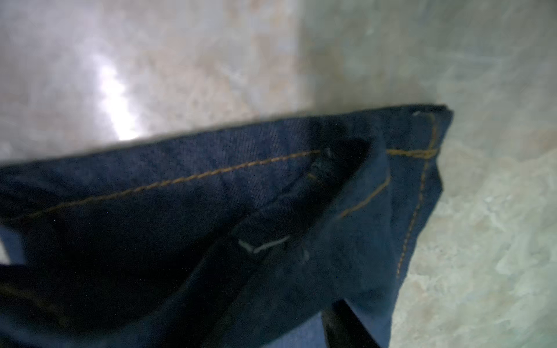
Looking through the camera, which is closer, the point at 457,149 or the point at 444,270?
the point at 457,149

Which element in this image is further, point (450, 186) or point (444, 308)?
point (444, 308)

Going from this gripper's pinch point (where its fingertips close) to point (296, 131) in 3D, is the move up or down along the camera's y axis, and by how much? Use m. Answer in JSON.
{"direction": "up", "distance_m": 0.067}

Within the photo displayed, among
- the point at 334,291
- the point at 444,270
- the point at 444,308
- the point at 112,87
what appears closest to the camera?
the point at 112,87

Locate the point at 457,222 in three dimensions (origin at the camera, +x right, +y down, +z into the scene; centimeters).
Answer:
(10.2, 2.3, 10.8)

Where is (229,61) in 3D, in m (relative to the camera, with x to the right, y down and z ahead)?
(-0.014, -0.033, 0.059)

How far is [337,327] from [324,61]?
8.7 cm

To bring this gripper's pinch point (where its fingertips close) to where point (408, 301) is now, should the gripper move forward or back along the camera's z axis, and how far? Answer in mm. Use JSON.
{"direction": "forward", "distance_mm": 38}

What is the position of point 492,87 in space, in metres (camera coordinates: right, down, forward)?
(0.087, -0.034, 0.078)

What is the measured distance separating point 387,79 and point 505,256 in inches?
6.06

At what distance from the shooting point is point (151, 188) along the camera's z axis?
0.222 feet

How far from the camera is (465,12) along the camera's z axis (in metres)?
0.065

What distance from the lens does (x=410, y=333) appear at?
15.3 cm

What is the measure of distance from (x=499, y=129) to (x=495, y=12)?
0.046m

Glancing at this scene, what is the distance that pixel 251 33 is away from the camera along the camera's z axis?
0.187 ft

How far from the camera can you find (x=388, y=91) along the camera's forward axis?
0.071 meters

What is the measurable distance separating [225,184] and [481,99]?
0.352 feet

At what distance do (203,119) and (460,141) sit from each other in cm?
10.8

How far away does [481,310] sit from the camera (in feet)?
0.519

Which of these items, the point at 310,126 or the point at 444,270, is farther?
the point at 444,270

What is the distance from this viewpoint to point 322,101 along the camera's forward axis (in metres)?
0.069

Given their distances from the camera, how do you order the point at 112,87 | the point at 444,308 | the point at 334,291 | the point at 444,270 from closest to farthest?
1. the point at 112,87
2. the point at 334,291
3. the point at 444,270
4. the point at 444,308

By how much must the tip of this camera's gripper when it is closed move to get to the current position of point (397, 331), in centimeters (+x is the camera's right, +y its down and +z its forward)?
(9.4, 5.7, 5.3)

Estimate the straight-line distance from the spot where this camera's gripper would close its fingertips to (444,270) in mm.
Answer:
114

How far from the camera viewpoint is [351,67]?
0.066 metres

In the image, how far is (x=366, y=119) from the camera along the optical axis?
0.072 metres

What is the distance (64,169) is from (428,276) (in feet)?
0.613
